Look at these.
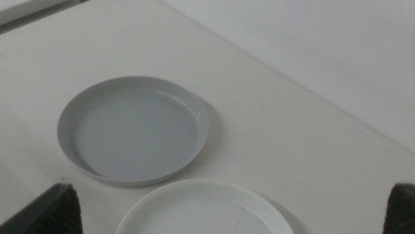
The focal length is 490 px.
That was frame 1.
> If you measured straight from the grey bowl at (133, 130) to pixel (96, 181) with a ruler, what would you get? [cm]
approximately 8.7 cm
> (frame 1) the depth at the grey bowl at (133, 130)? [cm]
approximately 62.6 cm
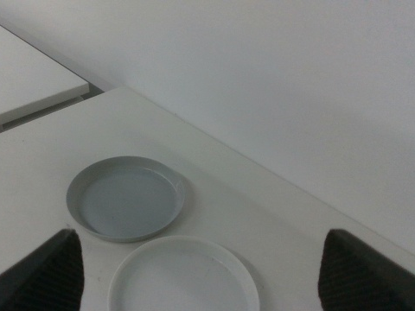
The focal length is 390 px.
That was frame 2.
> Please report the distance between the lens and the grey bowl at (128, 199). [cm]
approximately 62.1 cm
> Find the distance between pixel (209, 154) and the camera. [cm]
approximately 72.7 cm
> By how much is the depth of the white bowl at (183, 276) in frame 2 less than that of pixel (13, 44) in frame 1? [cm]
19.9 cm
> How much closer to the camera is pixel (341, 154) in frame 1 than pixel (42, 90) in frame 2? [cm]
19.7 cm
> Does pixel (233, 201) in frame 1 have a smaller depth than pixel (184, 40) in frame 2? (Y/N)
Y
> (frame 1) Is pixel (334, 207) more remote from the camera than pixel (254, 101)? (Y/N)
N
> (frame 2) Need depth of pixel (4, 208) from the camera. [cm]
approximately 58.1 cm
